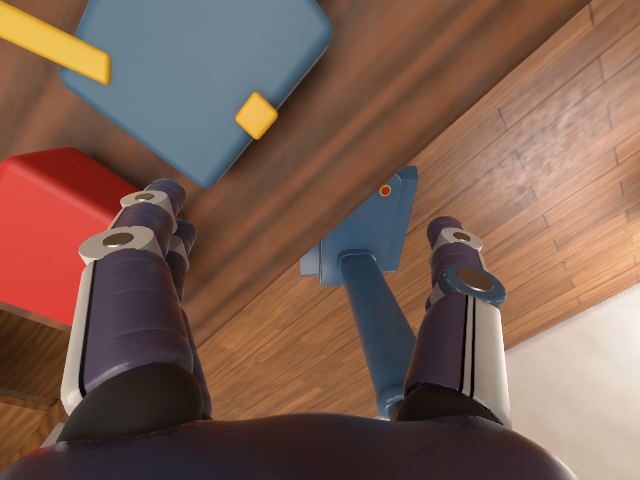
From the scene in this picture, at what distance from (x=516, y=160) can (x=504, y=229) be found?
0.432 meters

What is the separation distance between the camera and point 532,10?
0.226 metres

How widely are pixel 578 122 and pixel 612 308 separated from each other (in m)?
1.736

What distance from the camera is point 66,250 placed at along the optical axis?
0.729 ft

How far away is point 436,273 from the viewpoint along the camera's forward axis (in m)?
0.093

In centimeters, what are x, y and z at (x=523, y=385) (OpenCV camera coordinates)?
(173.7, 124.2, 192.2)

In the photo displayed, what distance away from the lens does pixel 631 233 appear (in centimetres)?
152.3

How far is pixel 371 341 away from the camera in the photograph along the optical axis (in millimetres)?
637

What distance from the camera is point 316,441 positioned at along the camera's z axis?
3.0cm

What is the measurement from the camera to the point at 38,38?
154 mm

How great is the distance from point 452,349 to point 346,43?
280mm

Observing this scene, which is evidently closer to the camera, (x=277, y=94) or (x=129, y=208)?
(x=129, y=208)

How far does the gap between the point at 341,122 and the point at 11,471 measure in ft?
0.956

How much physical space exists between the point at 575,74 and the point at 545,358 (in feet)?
6.990

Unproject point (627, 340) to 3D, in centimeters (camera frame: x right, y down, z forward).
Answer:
(229.7, 75.1, 168.2)

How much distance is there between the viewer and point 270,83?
182 millimetres

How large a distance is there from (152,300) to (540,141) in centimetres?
166.2

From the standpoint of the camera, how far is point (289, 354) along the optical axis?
1.834 m

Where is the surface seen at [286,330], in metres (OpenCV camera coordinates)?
(-0.250, 0.675, 1.679)

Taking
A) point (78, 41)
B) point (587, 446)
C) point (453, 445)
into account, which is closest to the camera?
point (453, 445)

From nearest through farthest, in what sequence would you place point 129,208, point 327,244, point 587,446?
point 129,208
point 327,244
point 587,446

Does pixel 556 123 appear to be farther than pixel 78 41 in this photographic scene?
Yes

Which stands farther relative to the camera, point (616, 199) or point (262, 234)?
point (616, 199)
